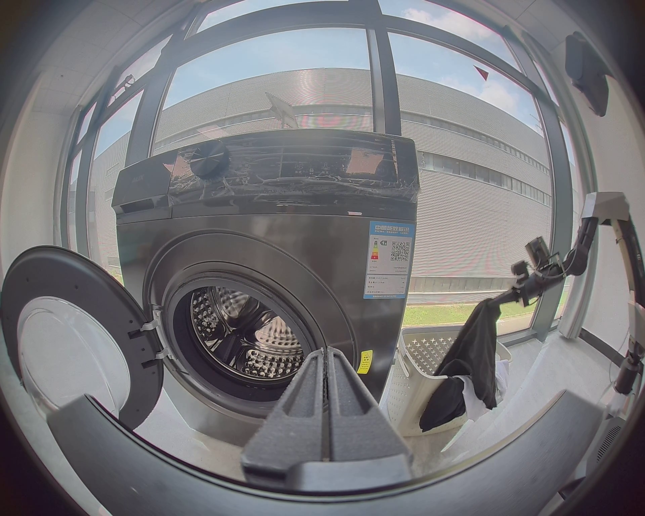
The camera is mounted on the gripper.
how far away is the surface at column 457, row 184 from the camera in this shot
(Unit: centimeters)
Approximately 79.1 cm
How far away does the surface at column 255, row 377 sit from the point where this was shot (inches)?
Approximately 15.0 in
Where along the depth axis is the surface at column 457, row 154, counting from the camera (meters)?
Approximately 0.767 m
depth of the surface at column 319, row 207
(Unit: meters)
Approximately 0.220 m
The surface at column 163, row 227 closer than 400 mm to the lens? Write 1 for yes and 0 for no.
1
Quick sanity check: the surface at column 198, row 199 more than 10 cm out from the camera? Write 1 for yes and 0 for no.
1
